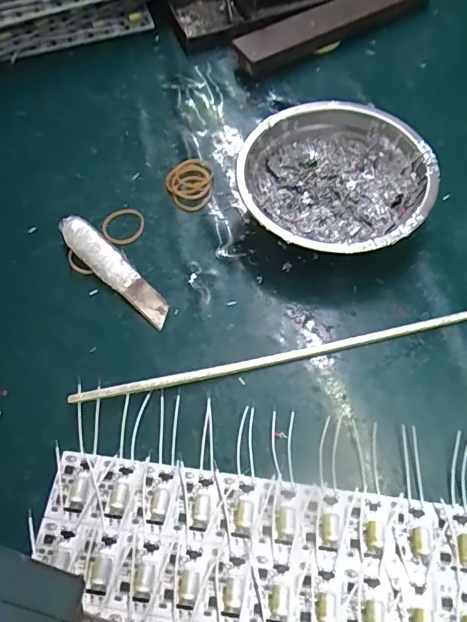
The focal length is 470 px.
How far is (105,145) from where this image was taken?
37.8cm

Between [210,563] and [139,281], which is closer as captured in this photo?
[210,563]

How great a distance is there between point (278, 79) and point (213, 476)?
0.32 m

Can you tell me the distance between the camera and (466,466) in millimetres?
251

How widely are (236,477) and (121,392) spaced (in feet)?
0.27

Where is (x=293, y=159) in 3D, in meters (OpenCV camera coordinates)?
(0.044, -0.112, 0.348)

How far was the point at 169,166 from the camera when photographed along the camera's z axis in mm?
367

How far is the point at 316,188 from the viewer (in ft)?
1.12

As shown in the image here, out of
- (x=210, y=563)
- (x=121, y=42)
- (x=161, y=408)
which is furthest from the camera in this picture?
(x=121, y=42)

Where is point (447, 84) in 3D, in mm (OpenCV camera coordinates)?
(178, -189, 388)

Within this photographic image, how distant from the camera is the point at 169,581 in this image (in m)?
0.24

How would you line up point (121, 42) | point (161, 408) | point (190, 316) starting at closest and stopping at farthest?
point (161, 408)
point (190, 316)
point (121, 42)

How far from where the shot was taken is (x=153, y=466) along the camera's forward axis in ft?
0.87

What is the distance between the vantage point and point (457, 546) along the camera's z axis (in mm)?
237

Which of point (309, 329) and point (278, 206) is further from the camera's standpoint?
point (278, 206)

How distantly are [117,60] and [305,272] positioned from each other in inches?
10.15

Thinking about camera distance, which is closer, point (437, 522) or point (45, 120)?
point (437, 522)

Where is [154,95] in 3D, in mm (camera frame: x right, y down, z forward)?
(-68, -184, 406)

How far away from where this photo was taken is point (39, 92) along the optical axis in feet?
1.43

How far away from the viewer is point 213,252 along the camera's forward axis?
329 millimetres

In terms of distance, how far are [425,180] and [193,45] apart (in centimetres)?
24.7

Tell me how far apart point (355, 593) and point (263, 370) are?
124 millimetres

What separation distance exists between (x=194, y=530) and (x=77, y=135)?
0.31 m
